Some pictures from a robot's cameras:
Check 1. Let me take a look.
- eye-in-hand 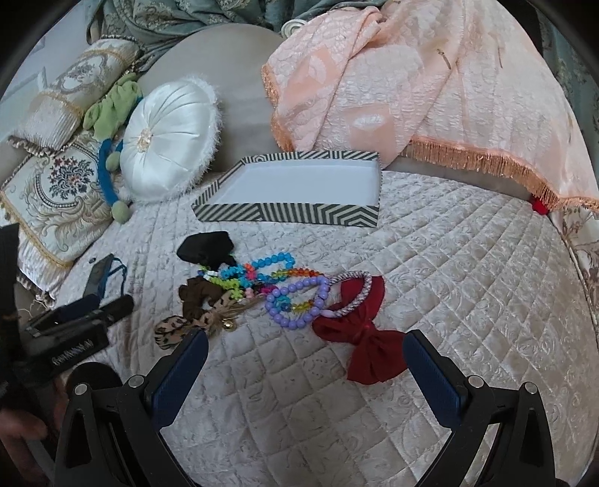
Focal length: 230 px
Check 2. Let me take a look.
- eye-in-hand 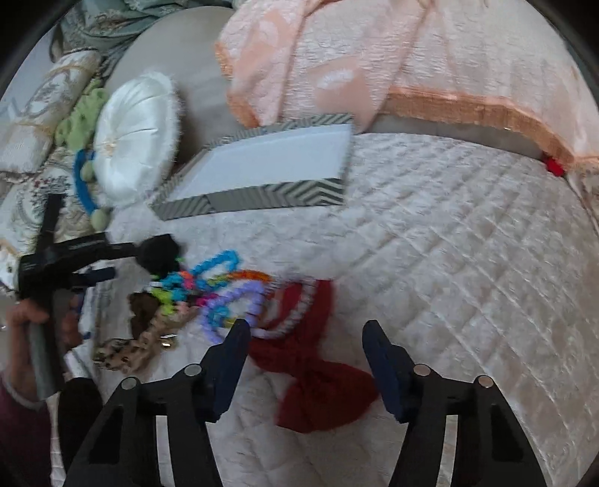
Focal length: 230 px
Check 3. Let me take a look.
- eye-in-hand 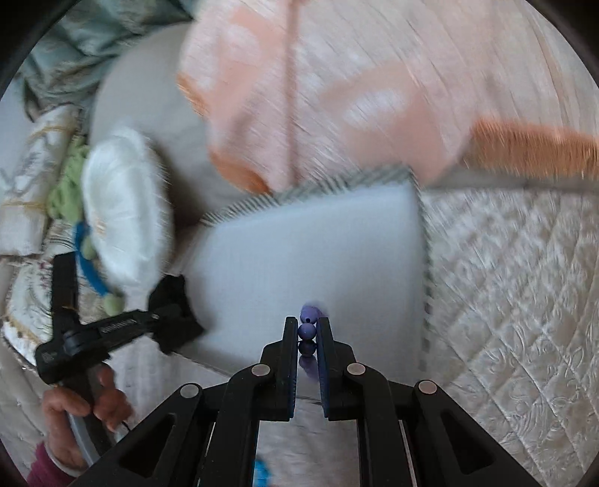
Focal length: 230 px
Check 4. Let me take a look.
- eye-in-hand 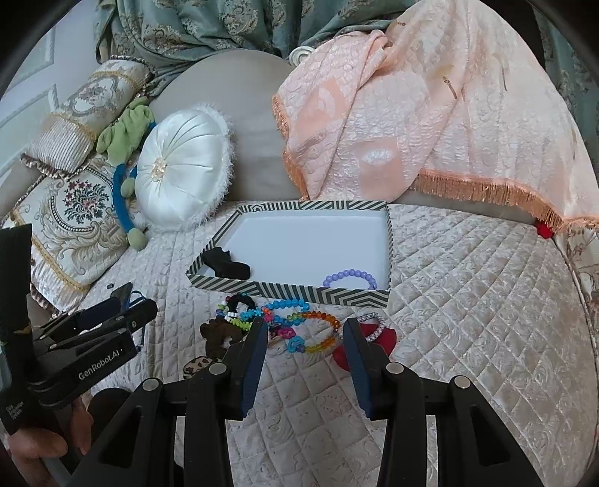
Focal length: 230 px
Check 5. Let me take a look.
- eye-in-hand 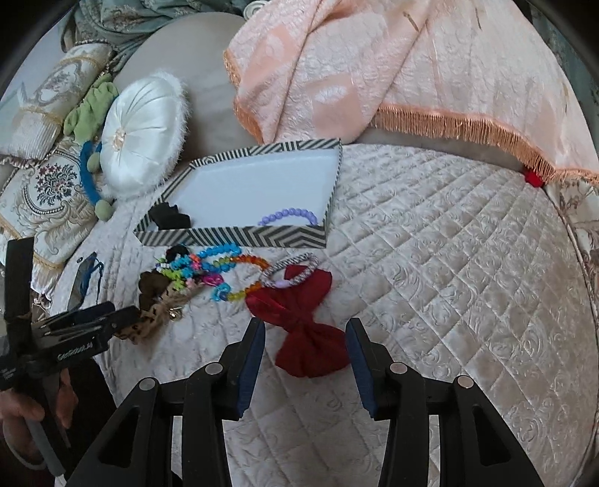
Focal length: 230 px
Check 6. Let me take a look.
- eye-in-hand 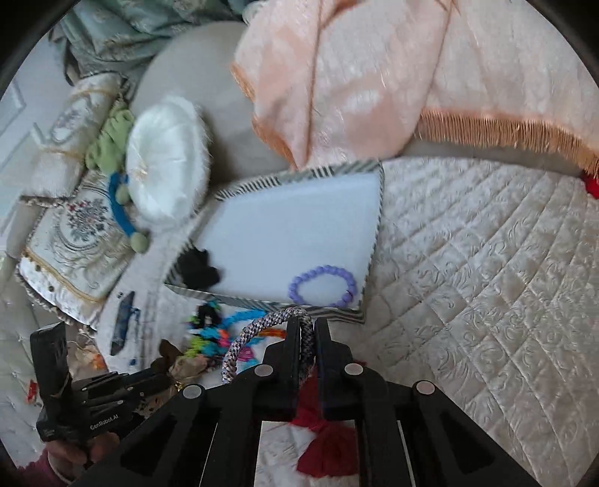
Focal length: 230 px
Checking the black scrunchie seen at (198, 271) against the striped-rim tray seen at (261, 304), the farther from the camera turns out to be the black scrunchie.
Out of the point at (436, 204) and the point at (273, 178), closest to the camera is the point at (436, 204).
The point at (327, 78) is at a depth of 28.3 cm.
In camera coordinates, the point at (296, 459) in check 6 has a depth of 14.6 cm.
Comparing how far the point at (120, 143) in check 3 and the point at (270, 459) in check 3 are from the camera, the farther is the point at (120, 143) in check 3.
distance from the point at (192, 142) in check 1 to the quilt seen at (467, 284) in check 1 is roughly 60.0 cm
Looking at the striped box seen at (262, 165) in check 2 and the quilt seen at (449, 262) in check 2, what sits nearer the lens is the quilt.
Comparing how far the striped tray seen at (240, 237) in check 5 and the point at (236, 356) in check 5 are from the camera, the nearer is the point at (236, 356) in check 5.
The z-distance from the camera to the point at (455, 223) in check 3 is 18.9 cm.
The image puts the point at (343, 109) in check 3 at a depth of 18.6 cm.
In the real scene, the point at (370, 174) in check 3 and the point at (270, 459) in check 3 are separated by 29.2 cm, point to point.
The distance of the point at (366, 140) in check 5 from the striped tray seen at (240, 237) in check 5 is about 32.8 cm.
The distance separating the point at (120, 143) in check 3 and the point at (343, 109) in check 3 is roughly 41.5 cm.
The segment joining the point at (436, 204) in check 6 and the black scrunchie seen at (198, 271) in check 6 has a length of 33.6 cm.
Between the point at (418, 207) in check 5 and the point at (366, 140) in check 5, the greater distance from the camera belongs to the point at (366, 140) in check 5.
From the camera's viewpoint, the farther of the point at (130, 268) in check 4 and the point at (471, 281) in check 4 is the point at (130, 268) in check 4.
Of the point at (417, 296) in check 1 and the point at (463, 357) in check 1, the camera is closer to the point at (463, 357) in check 1.
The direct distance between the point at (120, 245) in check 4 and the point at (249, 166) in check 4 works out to 47.6 cm.
